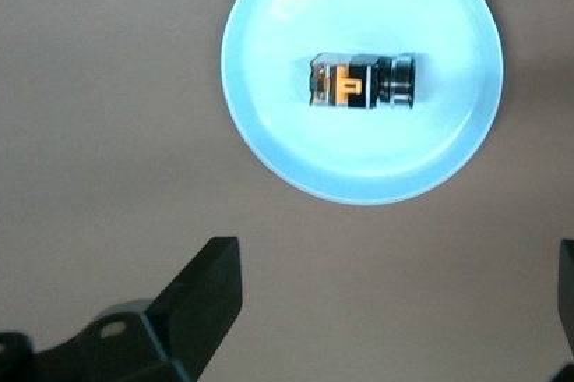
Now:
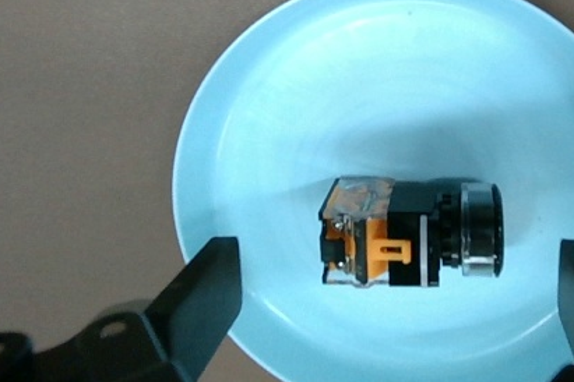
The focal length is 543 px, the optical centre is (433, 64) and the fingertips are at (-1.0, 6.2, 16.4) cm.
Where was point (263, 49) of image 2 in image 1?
out of view
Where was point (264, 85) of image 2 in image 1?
out of view
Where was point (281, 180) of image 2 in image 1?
[288, 54]
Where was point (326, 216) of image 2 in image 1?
[314, 64]
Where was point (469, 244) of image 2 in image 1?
[395, 88]
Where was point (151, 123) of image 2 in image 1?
[209, 15]
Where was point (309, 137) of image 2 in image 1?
[306, 27]
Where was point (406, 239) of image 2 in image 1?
[358, 78]
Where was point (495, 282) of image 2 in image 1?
[410, 114]
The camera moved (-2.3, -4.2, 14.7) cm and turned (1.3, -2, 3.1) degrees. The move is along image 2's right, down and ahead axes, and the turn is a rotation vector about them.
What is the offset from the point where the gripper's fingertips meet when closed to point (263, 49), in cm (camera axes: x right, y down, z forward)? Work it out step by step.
In image 1: out of view, so can't triangulate
Depth by eye ~ 20.4 cm
Right of the camera = (x - centre x) * depth / focal length = (263 - 433) * 20.4 / 543 = -6.4 cm
Down from the camera = (y - centre y) * depth / focal length = (49 - 64) * 20.4 / 543 = -0.6 cm
From the fingertips = (right, down, depth) - fingertips = (-6.4, -0.6, 20.4) - (-1.0, 6.2, 16.4) = (-5.4, -6.8, 4.0) cm
Would the fingertips close on that exact spot? no
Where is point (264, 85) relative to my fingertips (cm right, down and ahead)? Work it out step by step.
In image 1: out of view, so can't triangulate
Depth by eye ~ 21.1 cm
Right of the camera = (x - centre x) * depth / focal length = (264 - 433) * 21.1 / 543 = -6.6 cm
Down from the camera = (y - centre y) * depth / focal length = (85 - 64) * 21.1 / 543 = 0.8 cm
From the fingertips = (right, down, depth) - fingertips = (-6.6, 0.8, 21.1) - (-1.0, 6.2, 16.4) = (-5.6, -5.4, 4.7) cm
Would the fingertips close on that exact spot? no
